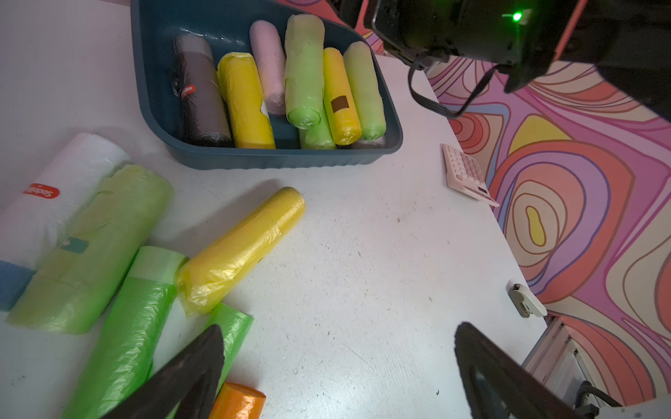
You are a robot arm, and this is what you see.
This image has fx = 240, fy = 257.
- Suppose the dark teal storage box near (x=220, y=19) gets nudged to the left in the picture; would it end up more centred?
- no
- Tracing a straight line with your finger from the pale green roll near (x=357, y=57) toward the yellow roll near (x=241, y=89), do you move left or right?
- left
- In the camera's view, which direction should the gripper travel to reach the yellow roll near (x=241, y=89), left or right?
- left
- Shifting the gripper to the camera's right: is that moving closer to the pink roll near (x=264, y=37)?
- no
